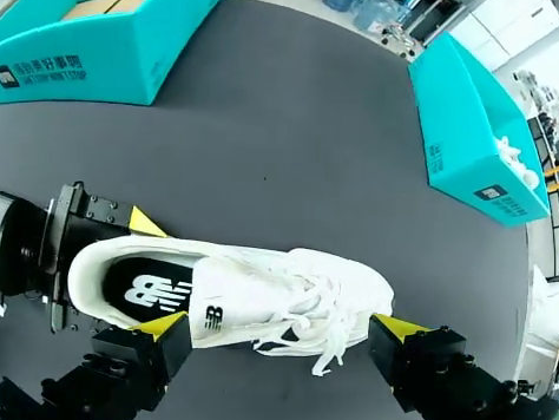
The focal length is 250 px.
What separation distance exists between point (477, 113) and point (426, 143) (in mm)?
118

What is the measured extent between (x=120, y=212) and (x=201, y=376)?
0.586 feet

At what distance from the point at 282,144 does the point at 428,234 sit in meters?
0.252

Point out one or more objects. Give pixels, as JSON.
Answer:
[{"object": "laces", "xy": [316, 310]}]

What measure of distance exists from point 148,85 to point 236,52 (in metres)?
0.150

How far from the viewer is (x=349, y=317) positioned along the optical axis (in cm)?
19.1

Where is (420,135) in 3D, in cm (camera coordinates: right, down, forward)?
(25.0, -13.7, 37.7)

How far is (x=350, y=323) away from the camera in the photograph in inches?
7.51

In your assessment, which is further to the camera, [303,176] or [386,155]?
[386,155]

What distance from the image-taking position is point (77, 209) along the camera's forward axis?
0.156 meters

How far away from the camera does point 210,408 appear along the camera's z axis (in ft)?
0.636

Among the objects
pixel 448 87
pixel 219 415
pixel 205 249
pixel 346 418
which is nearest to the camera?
pixel 205 249

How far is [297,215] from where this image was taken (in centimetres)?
27.4

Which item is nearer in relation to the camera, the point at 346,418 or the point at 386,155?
the point at 346,418

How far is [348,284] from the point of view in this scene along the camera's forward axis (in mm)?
200

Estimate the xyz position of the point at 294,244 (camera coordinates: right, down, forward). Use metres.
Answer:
(0.016, 0.037, 0.264)

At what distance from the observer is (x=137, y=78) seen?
210 millimetres

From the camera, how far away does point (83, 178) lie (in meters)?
0.216
